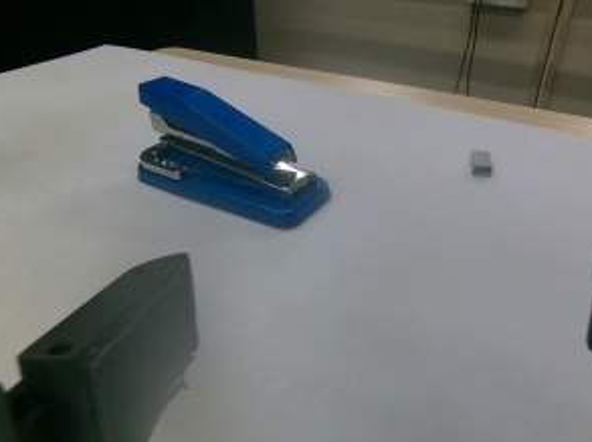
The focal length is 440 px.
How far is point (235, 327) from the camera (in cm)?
19.7
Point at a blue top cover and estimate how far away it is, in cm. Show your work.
Position in the image: (184, 103)
Edge pixels: (206, 141), (227, 104)
Size in pixels = sqrt((227 - 206)^2 + (141 - 104)^2) = 43 px
Actual size: about 2.7 cm
Depth = focal length * actual size / size in pixels = 440 * 2.7 / 43 = 27.6 cm
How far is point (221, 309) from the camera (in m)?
0.206
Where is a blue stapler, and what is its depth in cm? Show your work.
Position in the image: (221, 160)
Edge pixels: (213, 204), (243, 114)
Size in pixels = sqrt((243 - 213)^2 + (204 - 114)^2) = 95 px
Actual size: about 5.8 cm
Depth = focal length * actual size / size in pixels = 440 * 5.8 / 95 = 26.9 cm
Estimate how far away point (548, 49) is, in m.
1.284
